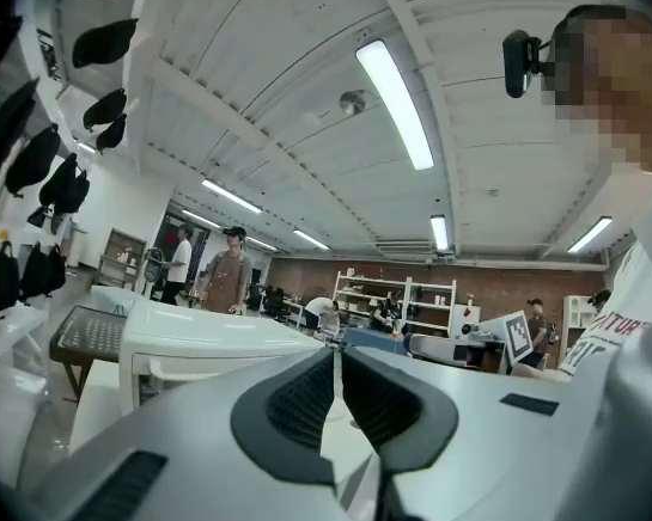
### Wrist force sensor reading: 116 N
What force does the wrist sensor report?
116 N

### From the viewpoint of this shot, is point (208, 166) under 5m away?
Yes

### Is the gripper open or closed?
The gripper appears to be closed or very nearly closed.

### Which object, point (442, 134) or point (364, 289), has more distance to the camera?
Point (364, 289)

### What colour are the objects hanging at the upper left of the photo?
Black

### Check if point (430, 273) is closer to camera than point (410, 102).
No

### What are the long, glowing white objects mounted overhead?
Ceiling lights

### What depth does the camera see the spot at (188, 344) at? Roughly is fine.
0.2m

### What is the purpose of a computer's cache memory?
Cache memory stores frequently used data so that the processor can access it quickly.

